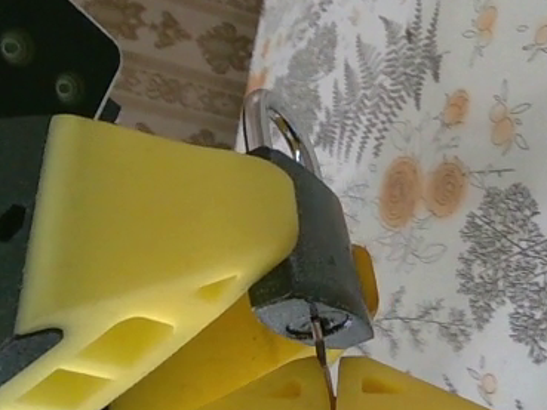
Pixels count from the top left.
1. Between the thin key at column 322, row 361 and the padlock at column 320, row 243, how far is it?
0.7 inches
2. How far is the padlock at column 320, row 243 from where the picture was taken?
3.7 inches
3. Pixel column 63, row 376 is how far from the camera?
3.5 inches
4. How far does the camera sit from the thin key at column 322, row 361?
3.5 inches
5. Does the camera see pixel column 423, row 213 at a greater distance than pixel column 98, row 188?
yes
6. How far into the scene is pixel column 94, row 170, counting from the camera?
3.4 inches
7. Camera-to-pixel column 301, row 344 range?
4.1 inches
